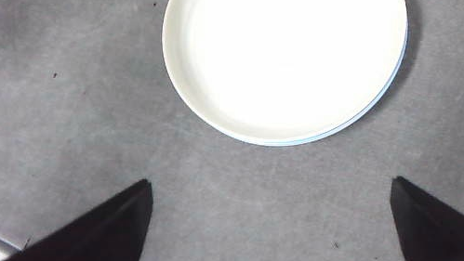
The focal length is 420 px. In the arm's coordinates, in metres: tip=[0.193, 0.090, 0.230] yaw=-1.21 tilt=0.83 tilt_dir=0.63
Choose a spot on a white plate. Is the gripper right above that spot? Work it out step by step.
White plate: at (285, 22)
Going straight down, the gripper lands at: (350, 245)
Offset right in the picture ~ -0.042 m
Offset up in the picture ~ 0.187 m
Picture right, in the arm's axes = (cos(yaw), sin(yaw)) = (cos(-1.21), sin(-1.21)) = (0.353, -0.936)
Picture up, in the arm's axes = (-sin(yaw), cos(yaw)) = (0.936, 0.353)
Move = offset right * picture right + offset up * picture up = -0.042 * (0.353, -0.936) + 0.187 * (0.936, 0.353) = (0.160, 0.105) m
Goal = tip + move = (0.193, 0.090) + (0.160, 0.105) = (0.353, 0.195) m
Distance to move = sqrt(0.160**2 + 0.105**2) = 0.191 m
Lined up (within 0.02 m)? 0.191 >= 0.02, so no
